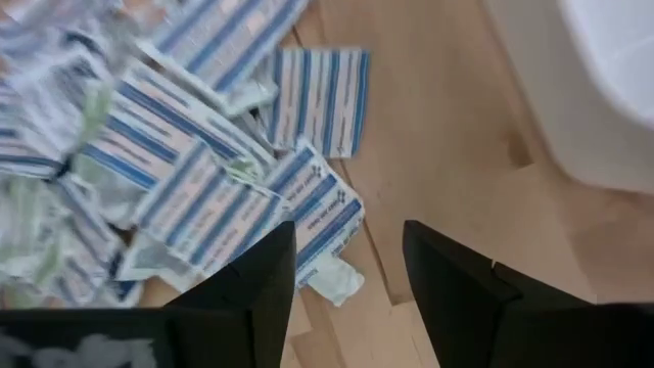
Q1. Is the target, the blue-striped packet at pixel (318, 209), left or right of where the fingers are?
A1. Left

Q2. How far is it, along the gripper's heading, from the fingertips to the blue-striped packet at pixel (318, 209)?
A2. 6.1 centimeters

